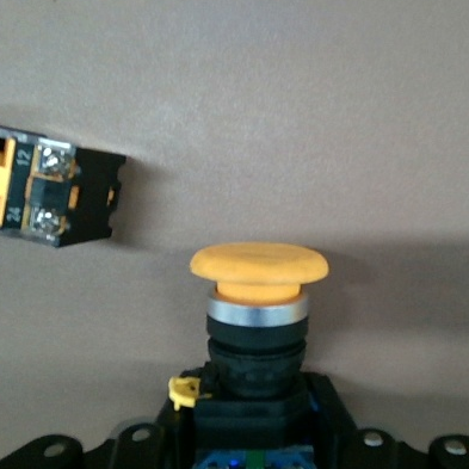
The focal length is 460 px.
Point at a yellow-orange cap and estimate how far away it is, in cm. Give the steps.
Location: (253, 272)
Edges: (193, 273), (327, 273)
Size in the image = 327 - 193 = 134 px
Real size ≈ 3.9 cm
Depth = focal length * real size / size in the image = 460 * 3.9 / 134 = 13.4 cm
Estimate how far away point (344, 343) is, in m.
0.156
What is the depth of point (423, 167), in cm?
14.9
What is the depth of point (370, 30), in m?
0.147
